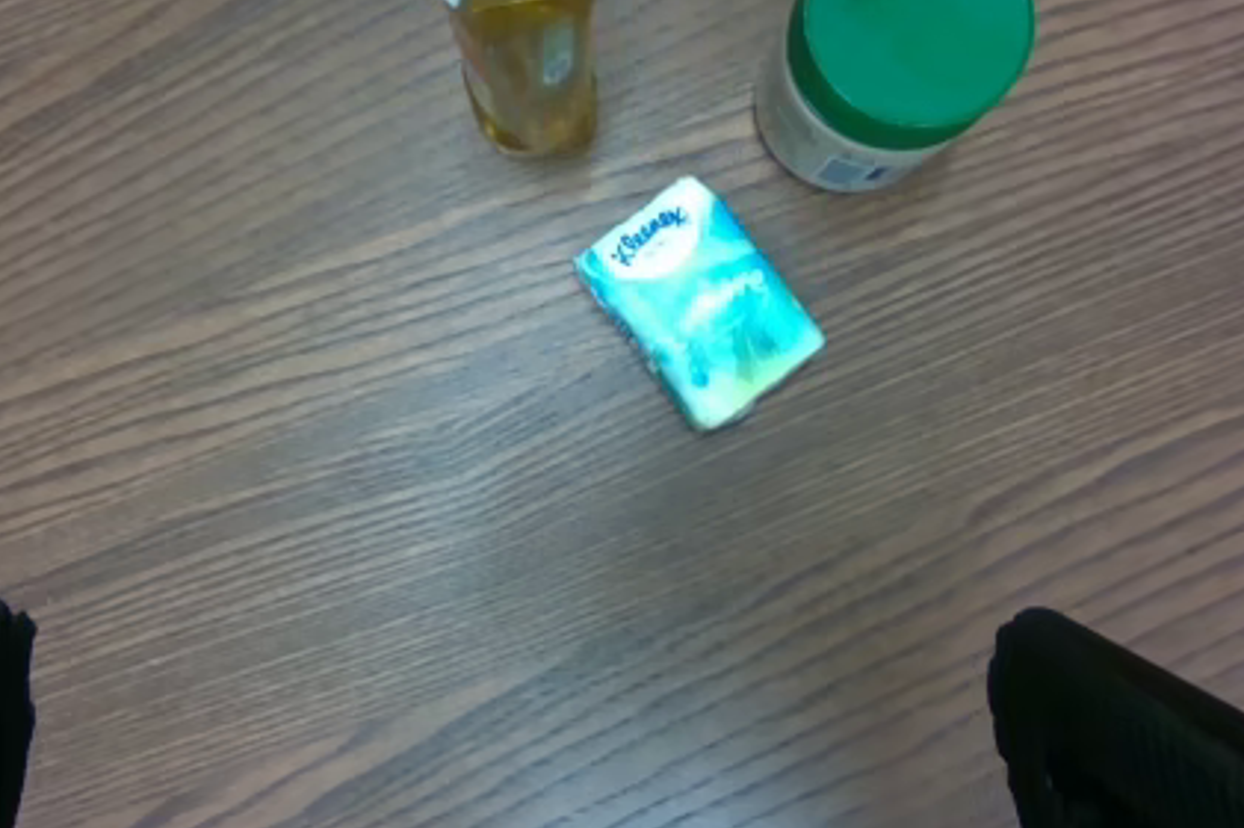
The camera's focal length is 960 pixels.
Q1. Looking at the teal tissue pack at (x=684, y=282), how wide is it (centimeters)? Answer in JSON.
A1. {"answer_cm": 5.0}

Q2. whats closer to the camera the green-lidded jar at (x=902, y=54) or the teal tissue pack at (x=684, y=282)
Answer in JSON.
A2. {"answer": "green-lidded jar"}

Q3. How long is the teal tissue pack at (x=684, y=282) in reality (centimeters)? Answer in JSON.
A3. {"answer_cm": 7.2}

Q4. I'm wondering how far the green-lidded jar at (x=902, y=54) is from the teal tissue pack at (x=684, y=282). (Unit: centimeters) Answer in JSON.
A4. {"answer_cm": 9.8}

